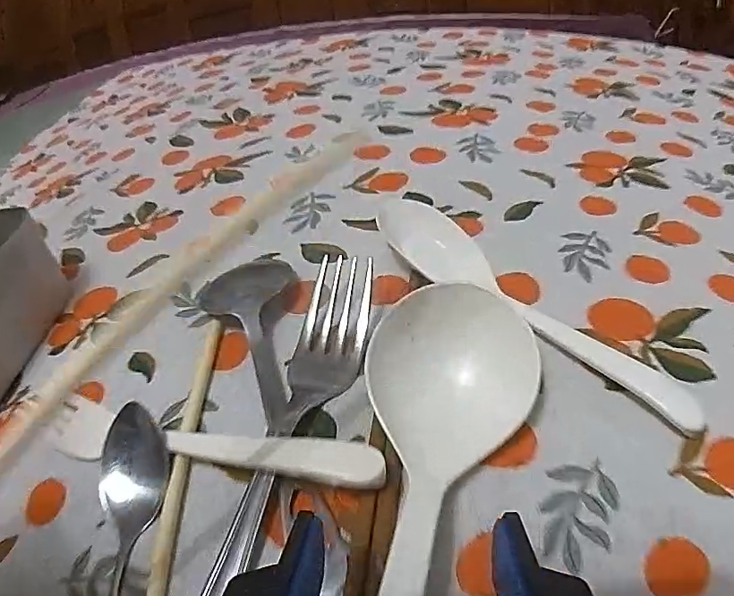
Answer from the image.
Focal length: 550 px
Can you tell if the large white ladle spoon at (442, 408) is closer to the camera than the blurred diagonal at (160, 292)? Yes or no? yes
Which is closest to the camera between the white plastic fork at (268, 457) and the steel fork at (326, 345)? Reply in plain English. Of the white plastic fork at (268, 457) and the steel fork at (326, 345), the lower depth value goes to the white plastic fork.
i need the depth for the spot at (654, 166)
Give it in millimetres. Reply in plain English. The spot at (654, 166) is at a depth of 289 mm.
What is the depth value of the steel spoon at (132, 457), in millimetres? Reply in plain English. The distance from the camera to the steel spoon at (132, 457) comes out to 175 mm.
closest to cam between the spot at (166, 533) and the spot at (68, 305)? Reply in plain English. Of the spot at (68, 305) and the spot at (166, 533), the one nearer the lens is the spot at (166, 533).
i need the depth for the spot at (389, 269)
Give it in millimetres. Reply in plain English. The spot at (389, 269) lies at roughly 242 mm from the camera.
